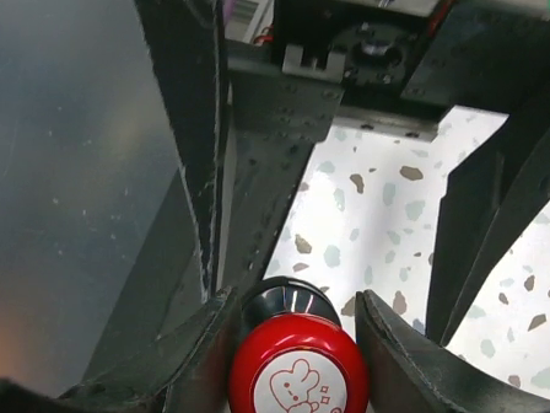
camera to point (232, 137) distance pls
(Unit: mm) Tell me briefly. 177 mm.
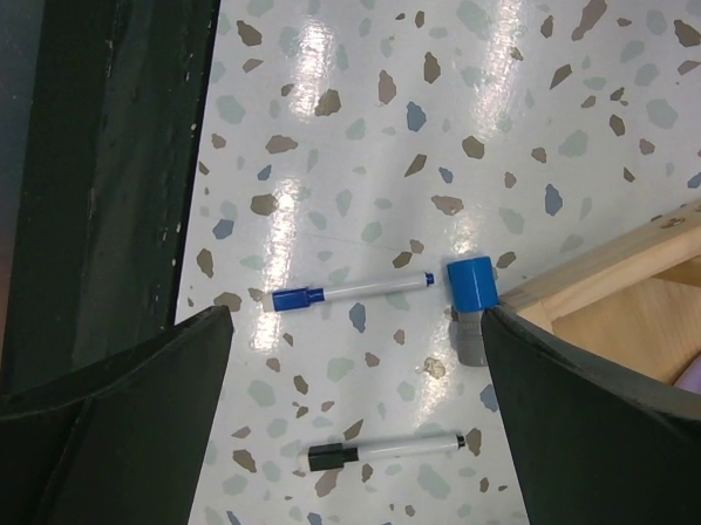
camera to point (436, 4) distance pls
(Unit: mm) Tell me briefly. 289 mm.
